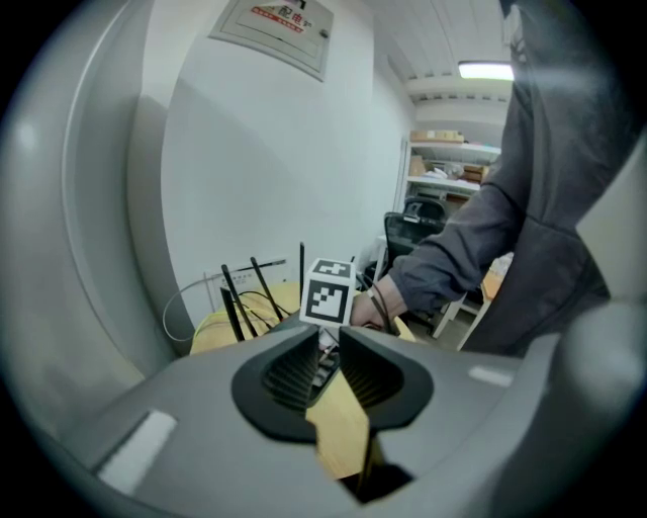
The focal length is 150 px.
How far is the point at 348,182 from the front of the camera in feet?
2.563

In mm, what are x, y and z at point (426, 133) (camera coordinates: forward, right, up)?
(1064, 993, 1222)

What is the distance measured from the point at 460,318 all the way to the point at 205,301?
2.449 meters

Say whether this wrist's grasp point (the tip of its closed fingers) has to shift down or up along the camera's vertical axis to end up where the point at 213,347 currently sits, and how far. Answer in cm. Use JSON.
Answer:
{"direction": "down", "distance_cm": 15.8}

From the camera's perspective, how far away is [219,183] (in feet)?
1.240

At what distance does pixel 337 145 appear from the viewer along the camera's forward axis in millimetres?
641

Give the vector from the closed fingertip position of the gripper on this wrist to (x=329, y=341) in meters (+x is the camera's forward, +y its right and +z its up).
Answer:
(0.094, 0.000, -0.066)

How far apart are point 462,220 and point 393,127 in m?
1.472

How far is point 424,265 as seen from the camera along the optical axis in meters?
0.176

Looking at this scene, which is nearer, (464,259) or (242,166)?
(464,259)

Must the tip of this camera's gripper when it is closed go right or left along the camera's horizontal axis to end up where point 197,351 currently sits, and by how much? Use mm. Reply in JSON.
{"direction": "left", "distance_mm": 302}

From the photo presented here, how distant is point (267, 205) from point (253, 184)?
0.089 m

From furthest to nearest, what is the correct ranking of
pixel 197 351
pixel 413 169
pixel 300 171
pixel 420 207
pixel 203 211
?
pixel 413 169, pixel 420 207, pixel 300 171, pixel 203 211, pixel 197 351

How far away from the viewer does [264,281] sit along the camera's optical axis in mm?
298

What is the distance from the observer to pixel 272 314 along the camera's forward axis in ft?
1.420

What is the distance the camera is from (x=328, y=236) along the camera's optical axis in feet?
2.609

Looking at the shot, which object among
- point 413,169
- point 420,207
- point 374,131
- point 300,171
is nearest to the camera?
point 300,171

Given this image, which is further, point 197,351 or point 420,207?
point 420,207

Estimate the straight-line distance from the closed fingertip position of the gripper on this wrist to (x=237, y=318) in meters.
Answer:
0.156

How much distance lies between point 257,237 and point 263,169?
0.780ft

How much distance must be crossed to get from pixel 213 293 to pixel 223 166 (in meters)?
0.414

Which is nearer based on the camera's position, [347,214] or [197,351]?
[197,351]

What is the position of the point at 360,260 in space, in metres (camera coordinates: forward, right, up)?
(1.352, 0.330, -0.016)

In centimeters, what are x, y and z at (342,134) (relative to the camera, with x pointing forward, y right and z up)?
(64.0, 9.3, 62.8)

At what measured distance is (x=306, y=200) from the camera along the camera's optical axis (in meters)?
0.627

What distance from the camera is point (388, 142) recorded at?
3.426 feet

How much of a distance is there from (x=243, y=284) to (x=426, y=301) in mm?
548
